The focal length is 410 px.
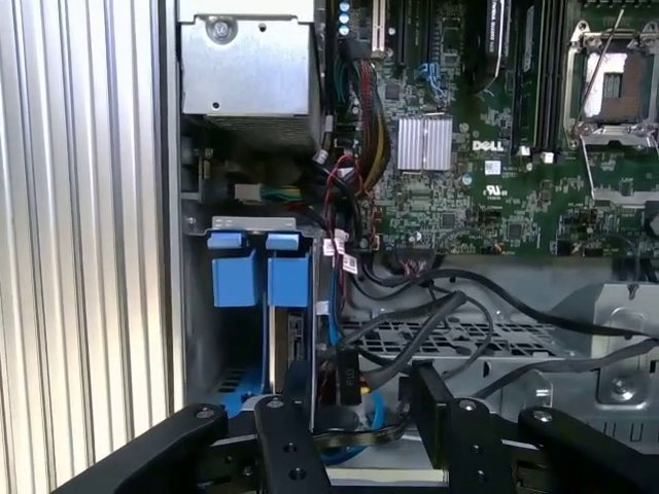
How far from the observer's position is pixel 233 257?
220mm

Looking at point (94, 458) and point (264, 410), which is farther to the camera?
point (94, 458)

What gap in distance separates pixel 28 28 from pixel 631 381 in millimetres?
554

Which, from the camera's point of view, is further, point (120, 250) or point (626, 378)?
point (120, 250)

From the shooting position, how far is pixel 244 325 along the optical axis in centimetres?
34.8

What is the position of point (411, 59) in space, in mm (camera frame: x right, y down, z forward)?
(68, -158, 332)

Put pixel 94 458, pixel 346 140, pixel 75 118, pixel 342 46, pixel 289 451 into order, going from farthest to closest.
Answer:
pixel 94 458, pixel 75 118, pixel 346 140, pixel 342 46, pixel 289 451

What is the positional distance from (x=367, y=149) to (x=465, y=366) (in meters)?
0.163

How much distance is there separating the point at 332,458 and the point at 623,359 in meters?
0.192

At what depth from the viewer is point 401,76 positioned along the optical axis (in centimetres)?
33.3

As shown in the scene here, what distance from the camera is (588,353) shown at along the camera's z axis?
0.277 meters

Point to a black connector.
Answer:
[347,376]

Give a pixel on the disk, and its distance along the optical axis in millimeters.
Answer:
(290, 333), 224 millimeters

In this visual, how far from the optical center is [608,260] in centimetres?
36.0

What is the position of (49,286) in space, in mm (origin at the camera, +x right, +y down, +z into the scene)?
(-260, 32, 376)

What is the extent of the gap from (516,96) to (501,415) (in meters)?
0.248

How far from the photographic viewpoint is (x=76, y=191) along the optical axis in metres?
0.369

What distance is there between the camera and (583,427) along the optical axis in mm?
105

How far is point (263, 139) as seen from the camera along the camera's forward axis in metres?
0.267
